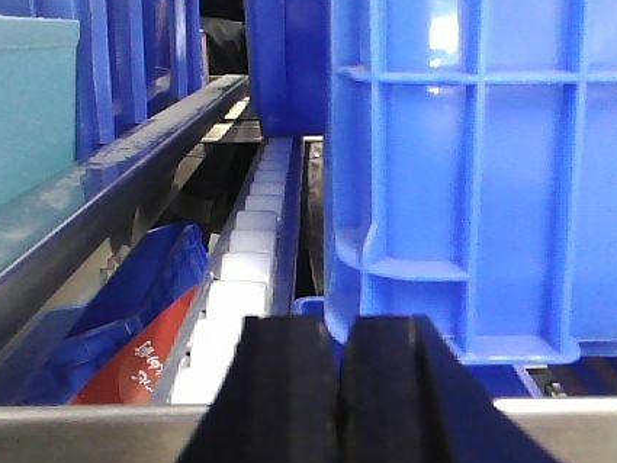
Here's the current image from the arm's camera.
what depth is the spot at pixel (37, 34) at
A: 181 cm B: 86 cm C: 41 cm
C
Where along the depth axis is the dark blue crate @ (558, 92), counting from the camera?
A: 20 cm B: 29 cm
A
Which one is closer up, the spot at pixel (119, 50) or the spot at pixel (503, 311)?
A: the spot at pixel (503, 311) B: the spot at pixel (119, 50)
A
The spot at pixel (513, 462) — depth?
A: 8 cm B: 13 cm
A
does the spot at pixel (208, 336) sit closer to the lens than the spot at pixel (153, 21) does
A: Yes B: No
A
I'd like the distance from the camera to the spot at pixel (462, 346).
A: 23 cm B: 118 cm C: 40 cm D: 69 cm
A
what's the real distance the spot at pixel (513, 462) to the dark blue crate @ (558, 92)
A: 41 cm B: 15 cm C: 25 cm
B
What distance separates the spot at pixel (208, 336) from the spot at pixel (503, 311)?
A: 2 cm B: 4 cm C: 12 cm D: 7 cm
C
